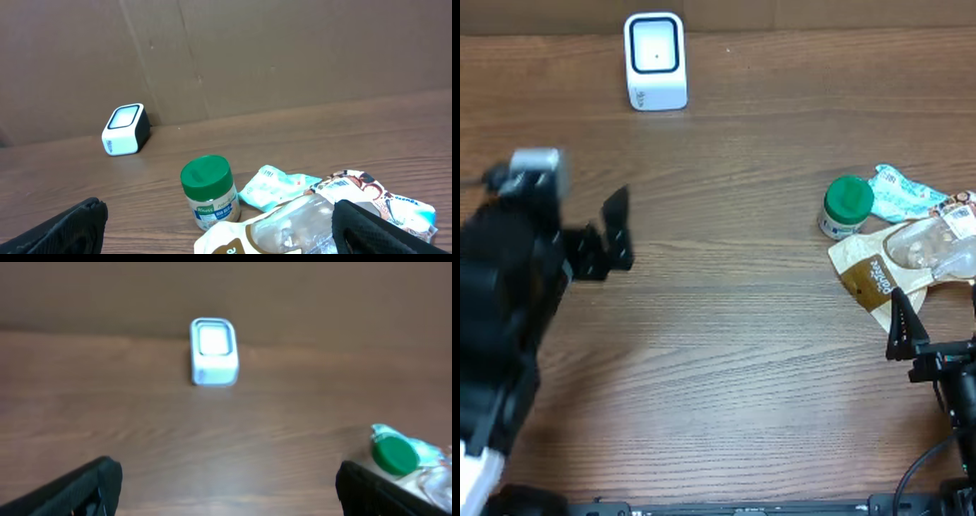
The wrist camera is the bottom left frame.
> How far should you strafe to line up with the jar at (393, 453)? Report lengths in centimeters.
26.5 right
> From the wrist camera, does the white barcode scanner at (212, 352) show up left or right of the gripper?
left
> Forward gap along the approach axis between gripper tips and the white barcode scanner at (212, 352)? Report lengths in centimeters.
38.0
